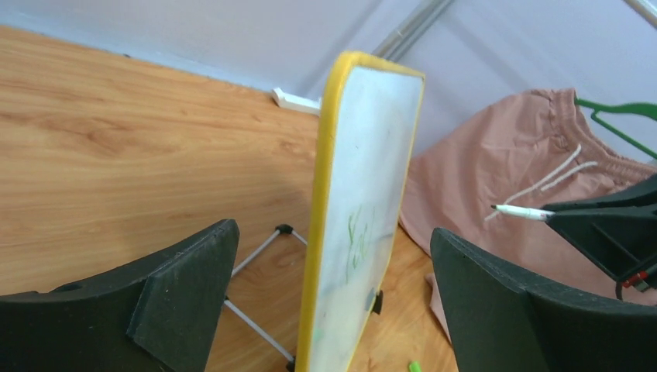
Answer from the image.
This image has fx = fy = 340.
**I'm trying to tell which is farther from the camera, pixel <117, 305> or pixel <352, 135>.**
pixel <352, 135>

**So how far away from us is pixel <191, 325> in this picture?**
10.4 centimetres

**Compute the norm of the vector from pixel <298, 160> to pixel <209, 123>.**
16.7 centimetres

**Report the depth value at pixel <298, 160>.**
59.1 centimetres

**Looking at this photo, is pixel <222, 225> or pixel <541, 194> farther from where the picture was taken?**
pixel <541, 194>

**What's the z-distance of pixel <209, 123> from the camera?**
48.0 centimetres

